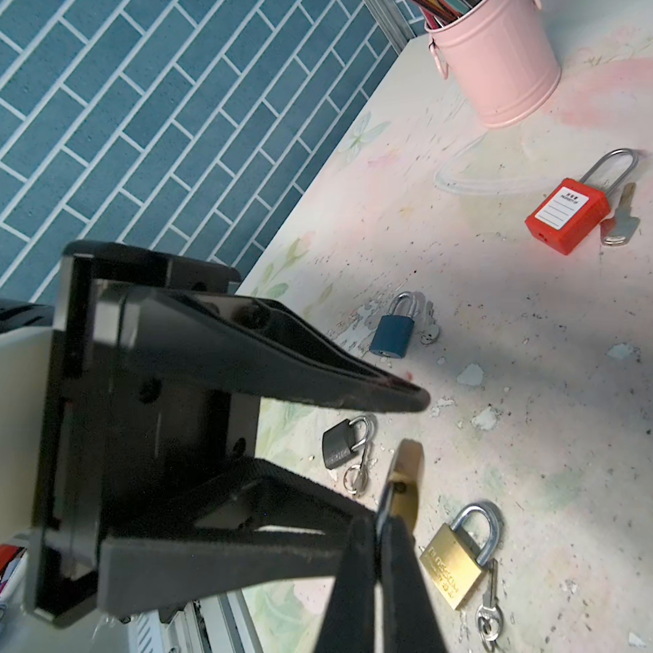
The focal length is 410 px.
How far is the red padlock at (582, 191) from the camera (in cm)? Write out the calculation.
Real span: about 3.8 cm
Edges: (569, 178), (606, 215)
Span in the image = sqrt((606 - 569)^2 + (215 - 178)^2) = 52 px
Distance from the camera = focal length * real span / span in the image = 410 * 3.8 / 52 = 30.0 cm
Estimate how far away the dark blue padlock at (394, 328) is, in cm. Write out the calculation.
Real span: about 6.8 cm
Edges: (385, 356), (407, 291)
Span in the image = sqrt((407 - 385)^2 + (356 - 291)^2) = 69 px
Distance from the camera = focal length * real span / span in the image = 410 * 6.8 / 69 = 40.4 cm
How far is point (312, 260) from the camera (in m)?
0.571
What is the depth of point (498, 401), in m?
0.289
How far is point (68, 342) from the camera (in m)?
0.115
